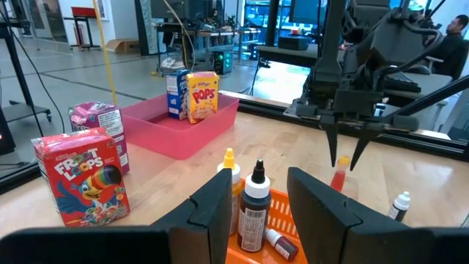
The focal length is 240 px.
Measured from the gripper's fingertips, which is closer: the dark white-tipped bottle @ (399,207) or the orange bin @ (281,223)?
the orange bin

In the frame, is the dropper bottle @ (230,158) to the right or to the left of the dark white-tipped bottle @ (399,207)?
left

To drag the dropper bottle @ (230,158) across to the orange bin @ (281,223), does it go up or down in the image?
down

